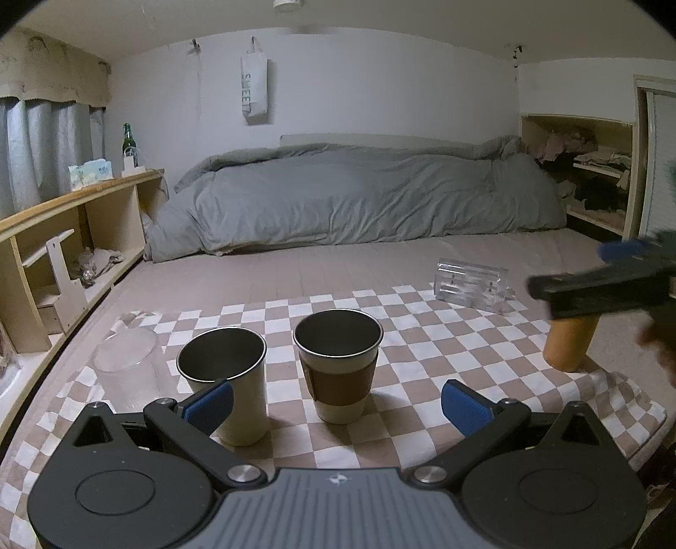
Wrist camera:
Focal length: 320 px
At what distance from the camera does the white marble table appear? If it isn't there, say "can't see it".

can't see it

Can you see the grey duvet?

Yes

Need depth of the point at (433, 216) from the camera.

The point at (433, 216) sits about 45.7 inches away.

Where in the image can you see a plain steel cup? If it isn't there, say "can't see it".

(248, 400)

closest to cam between the point at (459, 480) and the point at (297, 42)?

The point at (459, 480) sits closer.

Say which is nearer to the lens: the sleeved steel cup or the point at (260, 224). If it isn't there, say "can't see it".

Should be the sleeved steel cup.

